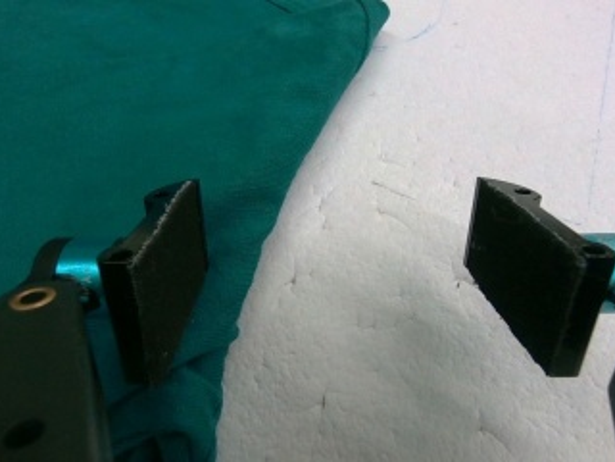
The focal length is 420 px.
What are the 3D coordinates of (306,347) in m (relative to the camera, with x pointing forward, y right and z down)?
(0.111, 0.000, 0.031)

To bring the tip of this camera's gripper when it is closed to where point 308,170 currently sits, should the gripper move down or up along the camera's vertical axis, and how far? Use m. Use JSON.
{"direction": "up", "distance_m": 0.027}

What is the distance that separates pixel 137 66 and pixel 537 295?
0.517 feet

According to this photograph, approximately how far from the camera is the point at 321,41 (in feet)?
0.515

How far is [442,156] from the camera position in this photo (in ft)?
0.479

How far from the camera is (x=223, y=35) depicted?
17.2 centimetres

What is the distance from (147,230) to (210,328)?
0.098 ft

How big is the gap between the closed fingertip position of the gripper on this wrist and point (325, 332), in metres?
0.021

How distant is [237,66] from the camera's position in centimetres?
16.1

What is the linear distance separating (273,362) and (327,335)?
0.62 inches

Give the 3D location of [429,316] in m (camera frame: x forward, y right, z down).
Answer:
(0.115, 0.034, 0.024)

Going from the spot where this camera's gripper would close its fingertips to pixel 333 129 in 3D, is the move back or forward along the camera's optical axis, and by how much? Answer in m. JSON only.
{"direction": "forward", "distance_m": 0.040}

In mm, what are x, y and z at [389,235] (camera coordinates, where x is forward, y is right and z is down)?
(129, 25, 1)

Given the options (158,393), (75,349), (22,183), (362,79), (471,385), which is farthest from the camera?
(362,79)

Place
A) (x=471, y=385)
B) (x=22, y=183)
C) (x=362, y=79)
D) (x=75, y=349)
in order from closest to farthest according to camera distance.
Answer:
(x=75, y=349) < (x=471, y=385) < (x=22, y=183) < (x=362, y=79)

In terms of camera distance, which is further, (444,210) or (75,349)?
(444,210)

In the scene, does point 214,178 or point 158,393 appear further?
point 214,178

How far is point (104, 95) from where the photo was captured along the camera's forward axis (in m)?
0.154

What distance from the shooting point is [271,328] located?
113mm

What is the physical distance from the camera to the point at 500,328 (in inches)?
4.46

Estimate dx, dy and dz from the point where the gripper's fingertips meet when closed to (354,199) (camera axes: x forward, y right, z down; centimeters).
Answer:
(2.4, 0.8, -1.7)

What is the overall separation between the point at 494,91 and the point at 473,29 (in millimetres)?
40

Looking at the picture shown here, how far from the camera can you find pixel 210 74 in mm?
161

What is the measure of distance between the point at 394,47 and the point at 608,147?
0.295ft

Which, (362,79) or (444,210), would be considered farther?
(362,79)

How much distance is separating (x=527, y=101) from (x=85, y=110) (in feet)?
0.545

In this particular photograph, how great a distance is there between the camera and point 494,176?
142 millimetres
